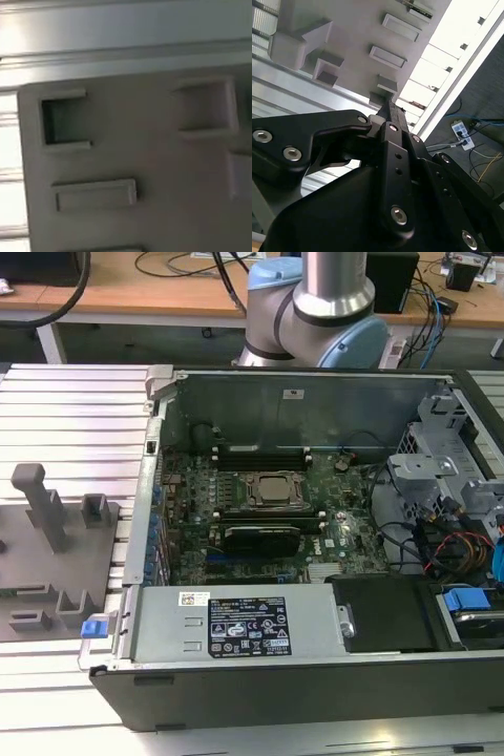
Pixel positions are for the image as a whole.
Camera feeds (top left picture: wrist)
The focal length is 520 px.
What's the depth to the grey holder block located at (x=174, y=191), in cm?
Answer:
Somewhere near 36.1 cm.
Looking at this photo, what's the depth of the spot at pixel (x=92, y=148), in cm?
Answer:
It's 35.5 cm away.
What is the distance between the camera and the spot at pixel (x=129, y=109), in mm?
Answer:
About 358 mm.
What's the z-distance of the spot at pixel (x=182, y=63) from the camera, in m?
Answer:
It's roughly 0.368 m from the lens.
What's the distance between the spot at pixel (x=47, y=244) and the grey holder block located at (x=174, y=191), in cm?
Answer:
About 9.5 cm apart.
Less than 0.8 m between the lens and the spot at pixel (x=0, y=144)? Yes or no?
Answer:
yes
